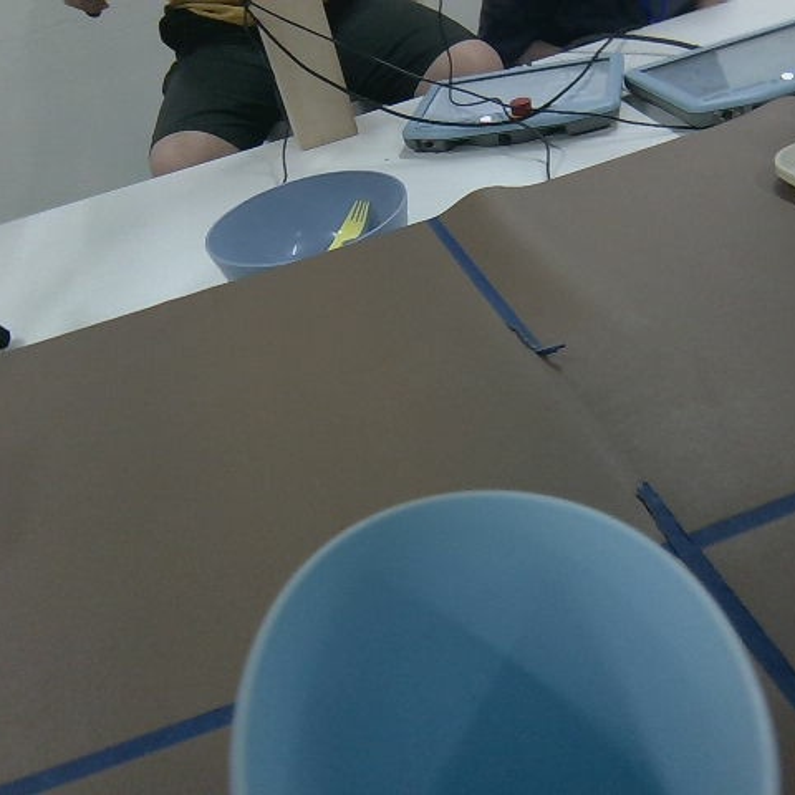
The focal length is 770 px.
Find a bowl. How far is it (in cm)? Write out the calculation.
Position in the image: (287, 224)
Endpoints: (207, 249), (402, 185)
Apparent size = √((402 - 207)² + (249 - 185)²) = 205 px
Actual size ≈ 19.6 cm
Distance = focal length × actual size / apparent size = 770 × 19.6 / 205 = 73.6 cm
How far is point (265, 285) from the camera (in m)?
0.618
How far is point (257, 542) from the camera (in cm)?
39.5
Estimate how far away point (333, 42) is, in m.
1.104
